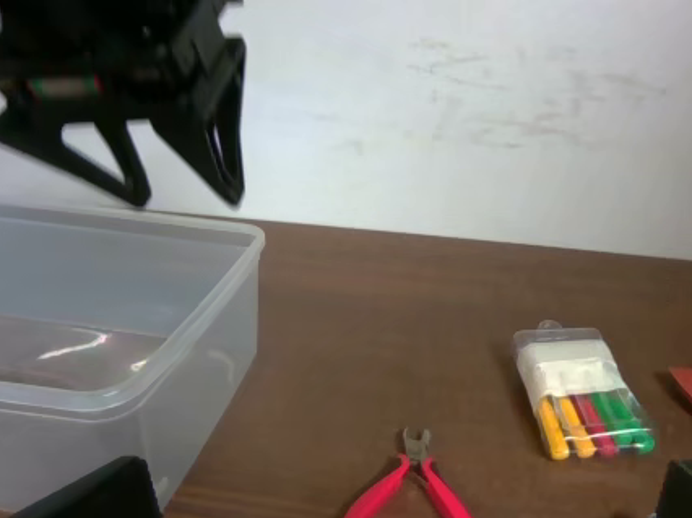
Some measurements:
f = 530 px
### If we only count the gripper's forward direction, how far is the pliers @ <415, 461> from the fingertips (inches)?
6.7 inches.

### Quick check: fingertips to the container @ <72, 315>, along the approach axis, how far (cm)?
Still 28.7 centimeters.

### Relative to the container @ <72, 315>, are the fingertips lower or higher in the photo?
The fingertips are lower in the photo.

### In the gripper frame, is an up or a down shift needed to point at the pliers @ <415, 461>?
In gripper coordinates, the vertical direction toward the pliers @ <415, 461> is down.

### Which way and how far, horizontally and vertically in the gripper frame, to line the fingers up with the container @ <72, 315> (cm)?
It's 25.7 centimeters left and 11.5 centimeters down in the gripper's frame.

